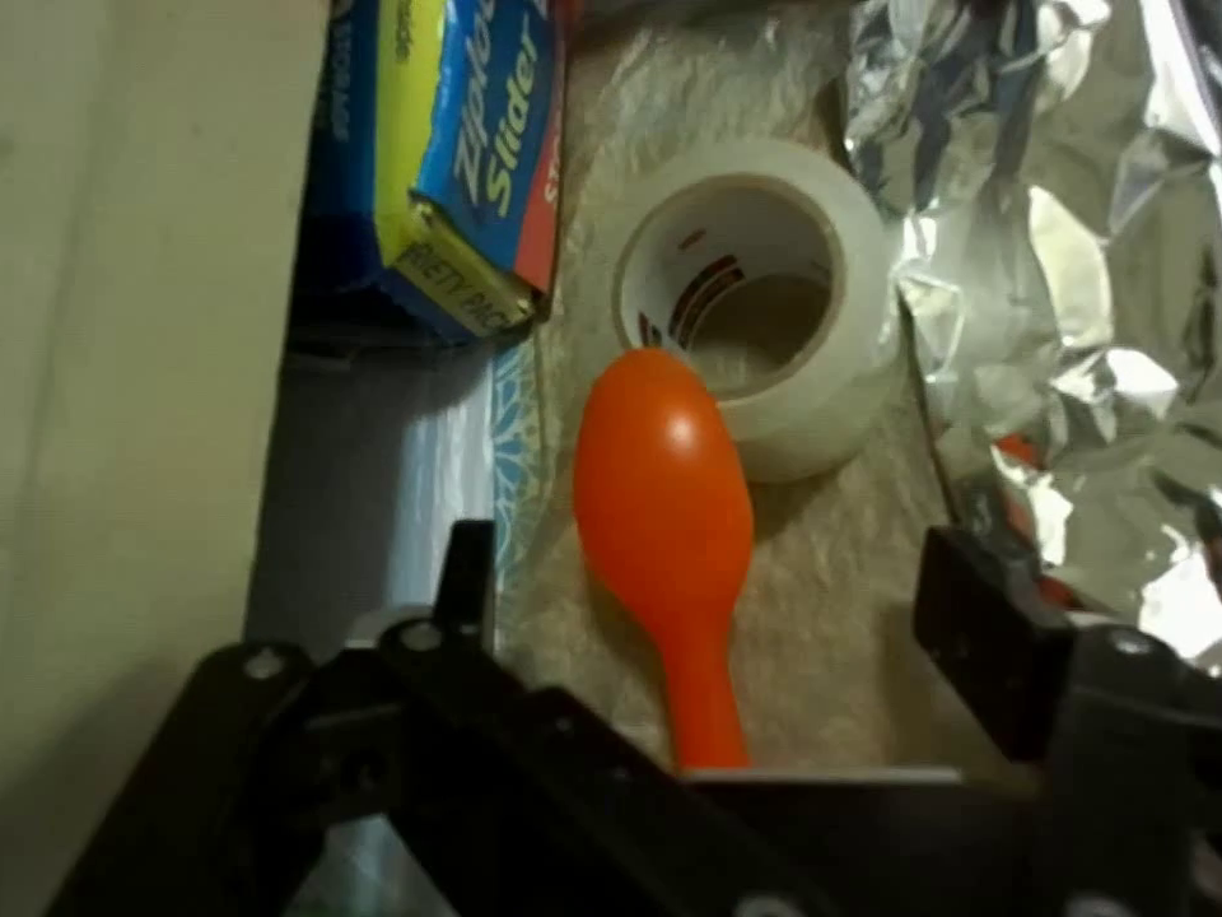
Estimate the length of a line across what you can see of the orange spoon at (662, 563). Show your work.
Real size: about 2.8 cm
Edges: (600, 579), (751, 542)
Size in the image = sqrt((751 - 600)^2 + (579 - 542)^2) = 155 px
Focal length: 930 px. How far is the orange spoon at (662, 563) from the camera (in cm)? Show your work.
Depth = focal length * real size / size in the image = 930 * 2.8 / 155 = 16.8 cm
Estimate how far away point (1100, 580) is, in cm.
16.1
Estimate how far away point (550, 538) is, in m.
0.219
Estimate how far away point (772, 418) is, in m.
0.164
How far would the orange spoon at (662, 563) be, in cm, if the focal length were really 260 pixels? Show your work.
Depth = focal length * real size / size in the image = 260 * 2.8 / 155 = 4.7 cm
